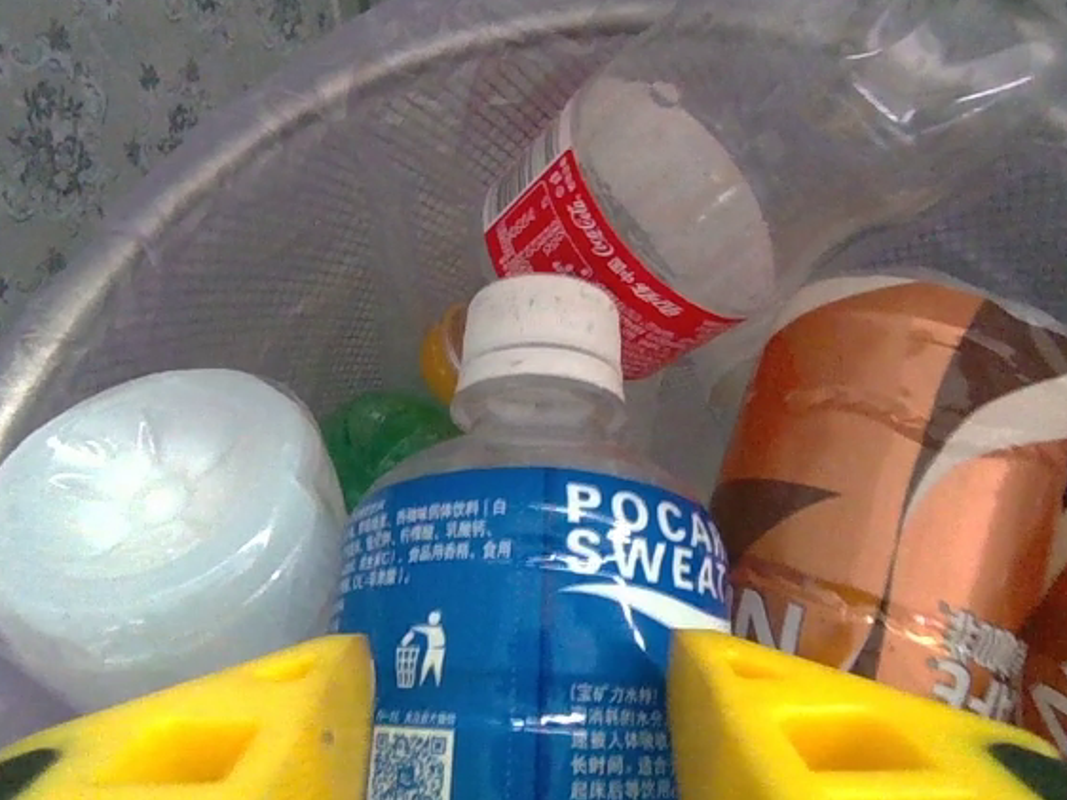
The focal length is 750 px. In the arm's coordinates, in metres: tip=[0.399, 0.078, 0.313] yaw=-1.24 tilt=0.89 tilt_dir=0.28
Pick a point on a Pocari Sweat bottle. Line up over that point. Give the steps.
Pocari Sweat bottle: at (534, 586)
Where the gripper would land: (515, 675)
Error right in the picture ~ 0.002 m
Error up in the picture ~ 0.010 m
Picture right, in the arm's axes = (cos(yaw), sin(yaw)) = (cos(-1.24), sin(-1.24)) = (0.325, -0.946)
Picture up, in the arm's axes = (-sin(yaw), cos(yaw)) = (0.946, 0.325)
Move = error right * picture right + error up * picture up = 0.002 * (0.325, -0.946) + 0.010 * (0.946, 0.325) = (0.010, 0.001) m
Target = tip + move = (0.399, 0.078) + (0.010, 0.001) = (0.409, 0.079) m
Distance to move = sqrt(0.010**2 + 0.001**2) = 0.010 m
Lined up already (within 0.02 m)? 0.010 < 0.02, so yes
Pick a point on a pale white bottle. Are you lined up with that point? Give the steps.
Pale white bottle: at (156, 529)
Where the gripper would land: (515, 675)
Error right in the picture ~ -0.051 m
Error up in the picture ~ 0.021 m
Picture right, in the arm's axes = (cos(yaw), sin(yaw)) = (cos(-1.24), sin(-1.24)) = (0.325, -0.946)
Picture up, in the arm's axes = (-sin(yaw), cos(yaw)) = (0.946, 0.325)
Move = error right * picture right + error up * picture up = -0.051 * (0.325, -0.946) + 0.021 * (0.946, 0.325) = (0.003, 0.055) m
Target = tip + move = (0.399, 0.078) + (0.003, 0.055) = (0.402, 0.133) m
Distance to move = sqrt(0.003**2 + 0.055**2) = 0.055 m
Lined up (within 0.02 m)? 0.055 >= 0.02, so no
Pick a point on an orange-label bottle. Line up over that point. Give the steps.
Orange-label bottle: at (895, 472)
Where the gripper would land: (515, 675)
Error right in the picture ~ 0.065 m
Error up in the picture ~ 0.034 m
Picture right, in the arm's axes = (cos(yaw), sin(yaw)) = (cos(-1.24), sin(-1.24)) = (0.325, -0.946)
Picture up, in the arm's axes = (-sin(yaw), cos(yaw)) = (0.946, 0.325)
Move = error right * picture right + error up * picture up = 0.065 * (0.325, -0.946) + 0.034 * (0.946, 0.325) = (0.053, -0.050) m
Target = tip + move = (0.399, 0.078) + (0.053, -0.050) = (0.452, 0.028) m
Distance to move = sqrt(0.053**2 + (-0.050)**2) = 0.073 m
Lined up already (within 0.02 m)? 0.073 >= 0.02, so no
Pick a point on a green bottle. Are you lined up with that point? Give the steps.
Green bottle: at (378, 439)
Where the gripper would land: (515, 675)
Error right in the picture ~ -0.031 m
Error up in the picture ~ 0.069 m
Picture right, in the arm's axes = (cos(yaw), sin(yaw)) = (cos(-1.24), sin(-1.24)) = (0.325, -0.946)
Picture up, in the arm's axes = (-sin(yaw), cos(yaw)) = (0.946, 0.325)
Move = error right * picture right + error up * picture up = -0.031 * (0.325, -0.946) + 0.069 * (0.946, 0.325) = (0.055, 0.052) m
Target = tip + move = (0.399, 0.078) + (0.055, 0.052) = (0.454, 0.130) m
Distance to move = sqrt(0.055**2 + 0.052**2) = 0.076 m
Lined up (within 0.02 m)? 0.076 >= 0.02, so no
